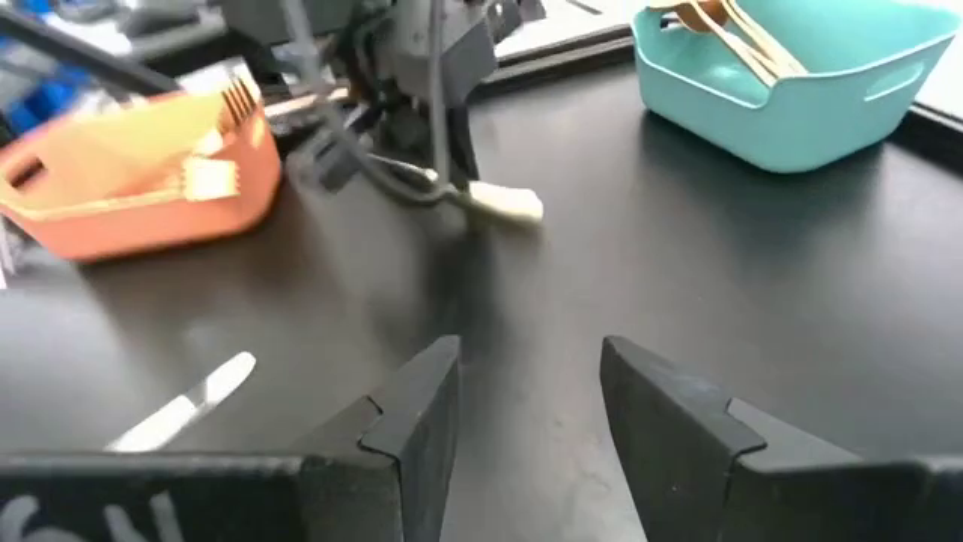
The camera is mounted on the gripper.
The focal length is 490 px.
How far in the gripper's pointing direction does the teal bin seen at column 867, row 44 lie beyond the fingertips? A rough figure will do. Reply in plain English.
0.31 m from the fingertips.
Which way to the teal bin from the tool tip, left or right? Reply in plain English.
Right, I think.
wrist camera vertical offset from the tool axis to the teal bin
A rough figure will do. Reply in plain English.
Around 0.09 m up, I think.
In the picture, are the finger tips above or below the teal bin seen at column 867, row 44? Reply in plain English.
In the picture, the finger tips are below the teal bin seen at column 867, row 44.
